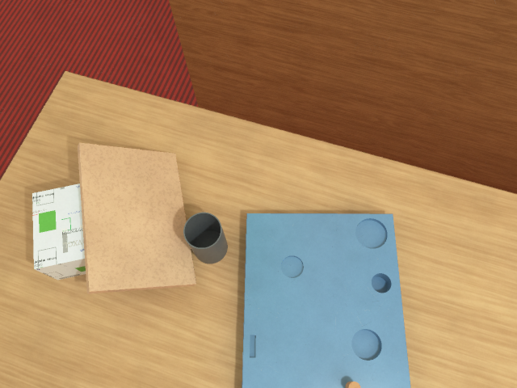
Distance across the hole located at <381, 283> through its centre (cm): 2.1
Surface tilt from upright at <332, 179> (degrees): 90
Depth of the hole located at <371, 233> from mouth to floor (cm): 0.6
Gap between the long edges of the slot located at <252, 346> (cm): 0.6
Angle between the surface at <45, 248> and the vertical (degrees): 90
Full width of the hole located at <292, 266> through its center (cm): 2.4
